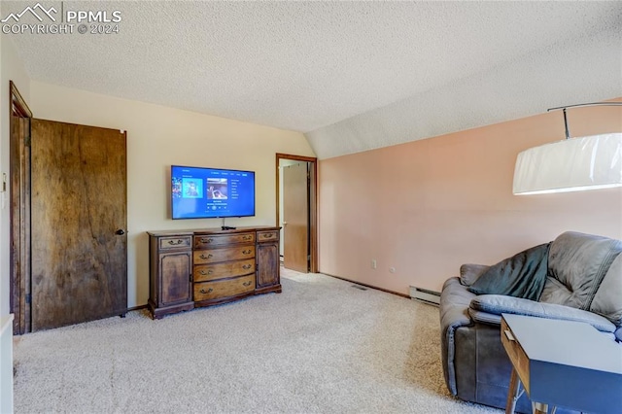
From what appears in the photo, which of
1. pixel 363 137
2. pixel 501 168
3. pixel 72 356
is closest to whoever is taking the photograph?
pixel 72 356

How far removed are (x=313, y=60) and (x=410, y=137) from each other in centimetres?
183

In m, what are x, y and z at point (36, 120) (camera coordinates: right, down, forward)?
(-2.54, -0.81, 2.66)

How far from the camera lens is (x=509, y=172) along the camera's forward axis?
2.88 metres

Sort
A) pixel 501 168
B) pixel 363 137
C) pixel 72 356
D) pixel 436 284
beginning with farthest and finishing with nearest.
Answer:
pixel 363 137 > pixel 436 284 > pixel 501 168 > pixel 72 356

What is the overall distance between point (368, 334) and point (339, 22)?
2.53m

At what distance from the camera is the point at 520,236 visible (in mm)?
2818

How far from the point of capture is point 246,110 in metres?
3.68

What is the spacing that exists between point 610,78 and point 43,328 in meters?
5.34

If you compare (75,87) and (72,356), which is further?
(75,87)

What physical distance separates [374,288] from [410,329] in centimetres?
139

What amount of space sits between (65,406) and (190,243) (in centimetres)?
170

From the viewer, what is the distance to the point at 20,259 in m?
2.60

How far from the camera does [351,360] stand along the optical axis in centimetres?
221

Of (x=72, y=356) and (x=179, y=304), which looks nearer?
(x=72, y=356)

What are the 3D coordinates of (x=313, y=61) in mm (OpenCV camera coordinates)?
(20, -1224, 2424)

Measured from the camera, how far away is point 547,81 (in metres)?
2.44

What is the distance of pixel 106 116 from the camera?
3.18m

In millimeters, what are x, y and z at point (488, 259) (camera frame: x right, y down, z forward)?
(1872, 559, 3037)

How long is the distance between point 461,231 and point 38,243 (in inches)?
169

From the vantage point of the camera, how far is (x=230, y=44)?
2164 millimetres

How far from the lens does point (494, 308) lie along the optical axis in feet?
5.40

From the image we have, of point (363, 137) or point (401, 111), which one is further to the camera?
point (363, 137)
